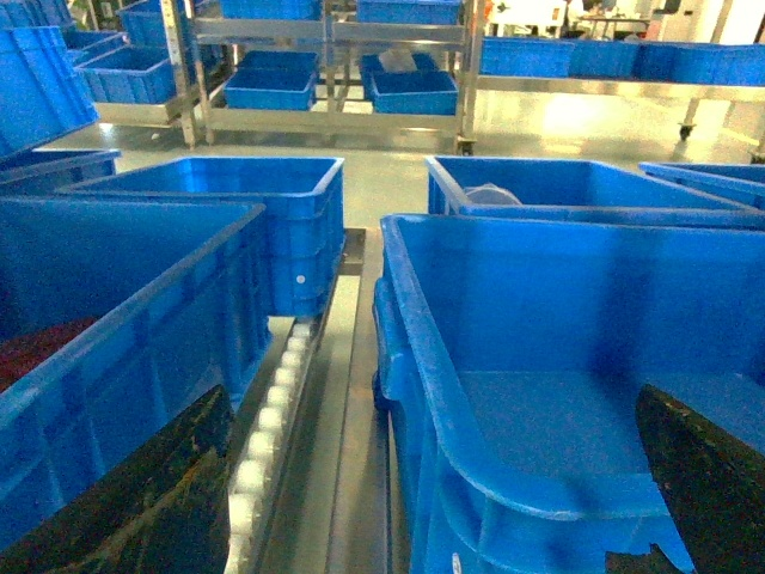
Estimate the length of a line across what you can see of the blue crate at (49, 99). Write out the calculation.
Actual size ~ 19.4 cm
Endpoints: (49, 28), (49, 141)
Size in the image = 141 - 28 = 113 px
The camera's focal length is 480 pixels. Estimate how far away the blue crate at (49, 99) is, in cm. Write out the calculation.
Depth = focal length * actual size / size in the image = 480 * 19.4 / 113 = 82.4 cm
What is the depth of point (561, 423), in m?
0.439
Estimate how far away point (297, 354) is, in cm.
57.4
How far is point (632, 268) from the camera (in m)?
0.465
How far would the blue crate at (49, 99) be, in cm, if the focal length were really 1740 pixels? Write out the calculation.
Depth = focal length * actual size / size in the image = 1740 * 19.4 / 113 = 298.7 cm
